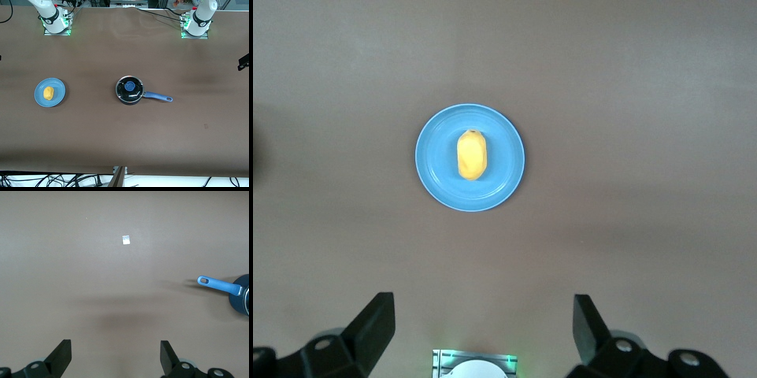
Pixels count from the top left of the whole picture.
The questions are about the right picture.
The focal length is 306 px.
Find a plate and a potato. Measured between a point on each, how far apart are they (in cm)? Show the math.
Plate: pixel (501, 168), depth ≈ 57.1 cm
Potato: pixel (473, 154), depth ≈ 51.7 cm
Difference in the image plane ≈ 5.1 cm
Depth difference = 57.1 - 51.7 = 5.4 cm
Distance = √(difference in the image plane² + depth difference²) = √(5.1² + 5.4²) = 7.4 cm
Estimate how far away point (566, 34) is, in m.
0.52
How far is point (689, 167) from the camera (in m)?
0.58
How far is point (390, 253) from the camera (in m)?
0.63
